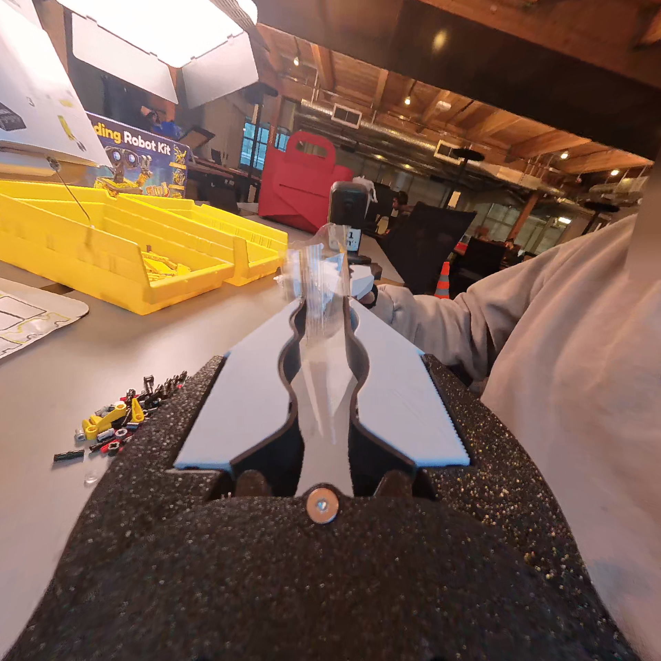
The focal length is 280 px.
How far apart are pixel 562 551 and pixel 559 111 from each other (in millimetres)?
5040

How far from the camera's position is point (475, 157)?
3.56 metres

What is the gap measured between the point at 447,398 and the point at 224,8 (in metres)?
0.60

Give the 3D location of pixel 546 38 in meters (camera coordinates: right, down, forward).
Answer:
(2.182, -2.954, 2.801)

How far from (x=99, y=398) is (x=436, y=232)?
1.35m

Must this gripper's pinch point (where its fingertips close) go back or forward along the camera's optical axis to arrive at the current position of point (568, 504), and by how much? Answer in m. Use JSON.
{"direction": "forward", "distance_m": 0.079}

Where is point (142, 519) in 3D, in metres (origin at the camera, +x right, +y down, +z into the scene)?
(-0.036, 0.036, 0.054)

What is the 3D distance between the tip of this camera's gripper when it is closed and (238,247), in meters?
0.43

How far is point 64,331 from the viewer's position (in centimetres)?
31.2

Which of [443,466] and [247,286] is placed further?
[247,286]

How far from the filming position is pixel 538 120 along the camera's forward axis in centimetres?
348.1

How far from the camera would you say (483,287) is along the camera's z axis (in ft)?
1.42

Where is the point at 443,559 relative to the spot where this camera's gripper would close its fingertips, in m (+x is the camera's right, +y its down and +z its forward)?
(0.018, 0.052, -0.107)

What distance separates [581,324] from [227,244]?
53.3 cm

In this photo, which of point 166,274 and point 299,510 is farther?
point 166,274

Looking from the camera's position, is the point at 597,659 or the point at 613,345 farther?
the point at 613,345

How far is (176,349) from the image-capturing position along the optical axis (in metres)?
0.34

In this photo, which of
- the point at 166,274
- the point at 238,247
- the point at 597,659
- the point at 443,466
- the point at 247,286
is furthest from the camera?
the point at 247,286

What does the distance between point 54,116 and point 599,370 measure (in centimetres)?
57.5

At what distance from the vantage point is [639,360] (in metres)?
0.22

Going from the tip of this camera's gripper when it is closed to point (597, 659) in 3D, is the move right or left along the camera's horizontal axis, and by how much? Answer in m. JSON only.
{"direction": "right", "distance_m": 0.037}

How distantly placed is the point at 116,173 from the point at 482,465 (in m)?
0.74

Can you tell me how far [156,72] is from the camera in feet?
1.89

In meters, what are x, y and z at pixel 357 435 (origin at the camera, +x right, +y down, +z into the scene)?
(0.007, 0.028, 0.073)

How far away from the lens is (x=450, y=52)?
325.7 cm

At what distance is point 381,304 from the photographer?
411 millimetres

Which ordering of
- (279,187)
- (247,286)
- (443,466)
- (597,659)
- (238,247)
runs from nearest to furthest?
(597,659) → (443,466) → (238,247) → (247,286) → (279,187)
